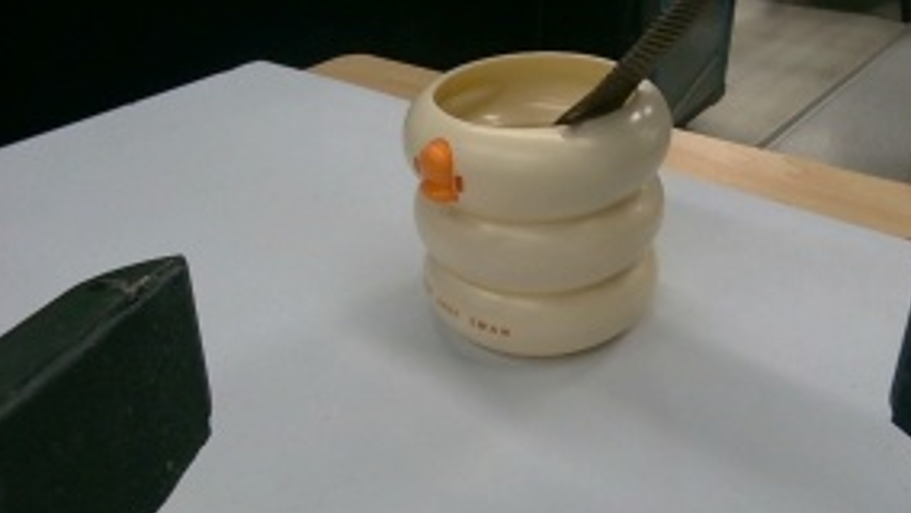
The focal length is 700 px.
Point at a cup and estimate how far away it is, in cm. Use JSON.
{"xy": [540, 203], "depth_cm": 24.1}
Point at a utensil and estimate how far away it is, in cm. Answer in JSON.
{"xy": [684, 11], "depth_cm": 23.1}
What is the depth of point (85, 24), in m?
1.103
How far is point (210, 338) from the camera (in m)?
0.314
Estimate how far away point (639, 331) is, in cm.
30.1
